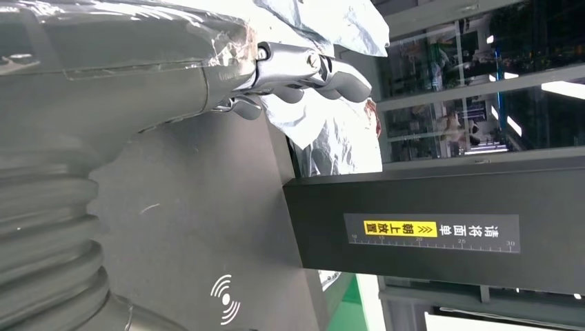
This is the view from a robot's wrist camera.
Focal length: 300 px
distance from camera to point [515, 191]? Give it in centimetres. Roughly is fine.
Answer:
Depth: 32 centimetres.
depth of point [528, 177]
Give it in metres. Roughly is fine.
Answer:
I'd estimate 0.31 metres.
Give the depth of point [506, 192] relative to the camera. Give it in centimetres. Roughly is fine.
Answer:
Maybe 33 centimetres.
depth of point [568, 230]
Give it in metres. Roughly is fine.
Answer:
The camera is 0.31 metres from point [568, 230].
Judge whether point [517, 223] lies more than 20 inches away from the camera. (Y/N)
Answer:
N
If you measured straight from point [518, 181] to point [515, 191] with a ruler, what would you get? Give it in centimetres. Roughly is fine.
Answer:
That's roughly 1 centimetre.
